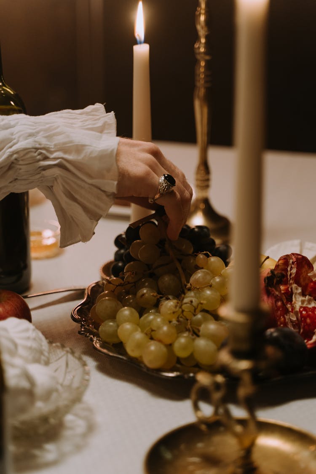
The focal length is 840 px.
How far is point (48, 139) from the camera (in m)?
0.788
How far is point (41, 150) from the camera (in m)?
0.784
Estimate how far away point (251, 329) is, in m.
0.536
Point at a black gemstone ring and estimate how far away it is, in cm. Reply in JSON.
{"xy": [164, 186], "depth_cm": 78.7}
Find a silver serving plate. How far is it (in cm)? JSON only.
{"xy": [117, 348], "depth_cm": 73.8}
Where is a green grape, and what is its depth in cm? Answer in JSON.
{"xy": [214, 332], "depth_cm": 68.7}
